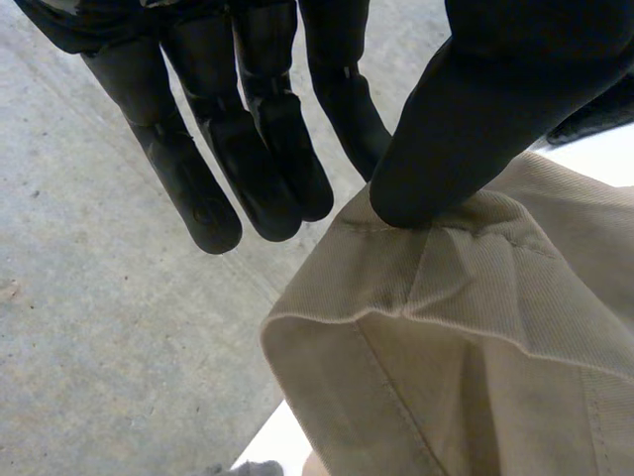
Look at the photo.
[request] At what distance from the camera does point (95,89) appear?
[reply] I'd estimate 24 in.
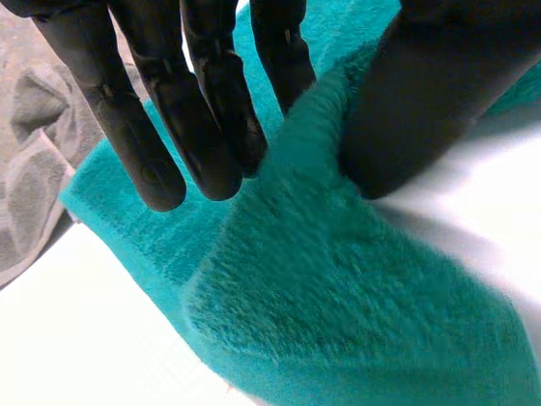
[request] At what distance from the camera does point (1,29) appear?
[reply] I'd estimate 21 in.
